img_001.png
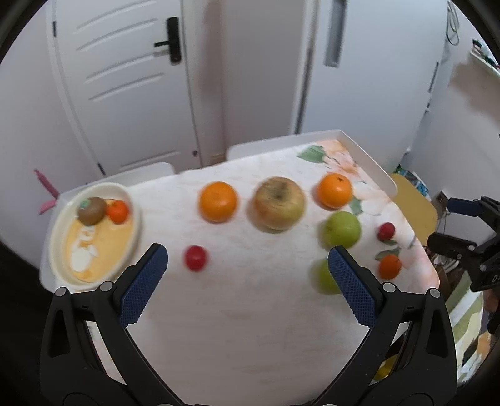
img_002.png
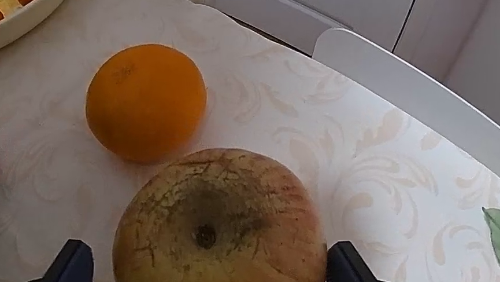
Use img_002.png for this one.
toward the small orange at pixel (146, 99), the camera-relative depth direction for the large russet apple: farther
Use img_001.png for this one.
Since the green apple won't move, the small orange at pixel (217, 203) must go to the right in the image to meet it.
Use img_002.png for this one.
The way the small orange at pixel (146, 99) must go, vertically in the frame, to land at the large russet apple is down.
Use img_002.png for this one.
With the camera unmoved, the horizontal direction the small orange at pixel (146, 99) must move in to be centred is right.
